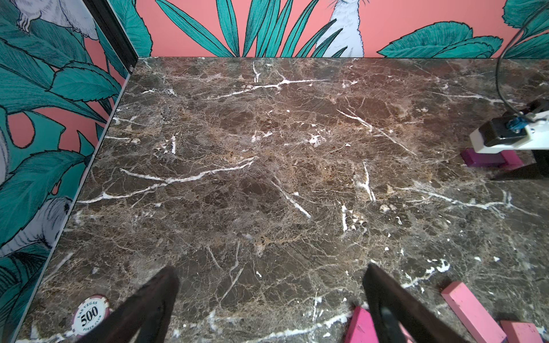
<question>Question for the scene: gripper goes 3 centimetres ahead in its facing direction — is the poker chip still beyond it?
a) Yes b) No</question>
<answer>a) Yes</answer>
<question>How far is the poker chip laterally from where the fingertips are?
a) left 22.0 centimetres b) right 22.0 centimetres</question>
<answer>a) left 22.0 centimetres</answer>
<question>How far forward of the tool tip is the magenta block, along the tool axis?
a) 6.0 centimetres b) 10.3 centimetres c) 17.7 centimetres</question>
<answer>a) 6.0 centimetres</answer>
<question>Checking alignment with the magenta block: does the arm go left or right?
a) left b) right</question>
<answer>b) right</answer>
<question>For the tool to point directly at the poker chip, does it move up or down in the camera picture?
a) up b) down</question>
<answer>b) down</answer>
